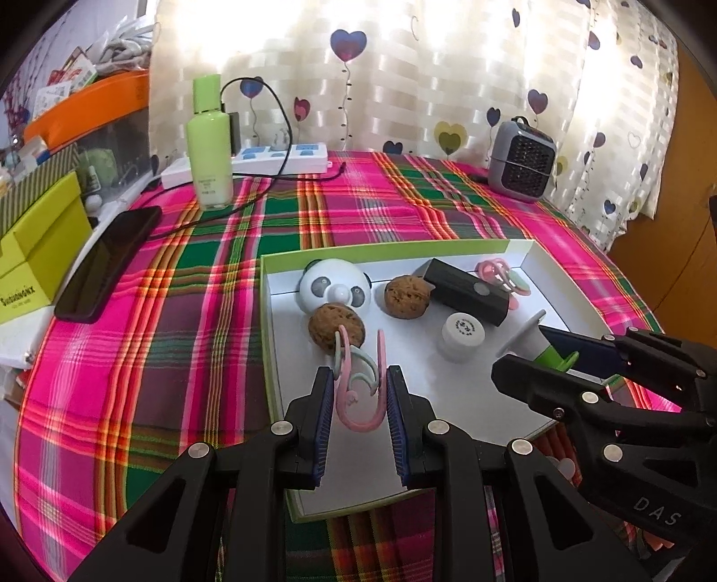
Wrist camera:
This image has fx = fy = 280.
Of the panda toy near 335,291 and the small grey heater near 520,159, the camera is closer to the panda toy.
Of the white tray near 472,399 and the spot at pixel 239,277, the camera is closer to the white tray near 472,399.
Of the black box near 468,291 and the power strip near 268,161, the camera is closer to the black box.
Of the white cap near 462,336 and the spot at pixel 566,242, the camera is closer to the white cap near 462,336.
Of the spot at pixel 459,170 and the spot at pixel 311,78, the camera is closer to the spot at pixel 311,78.
Of the spot at pixel 363,234 and the spot at pixel 250,399, the camera is closer to the spot at pixel 250,399.
From the viewpoint of this photo, the green bottle near 209,143 is 21.3 cm away.
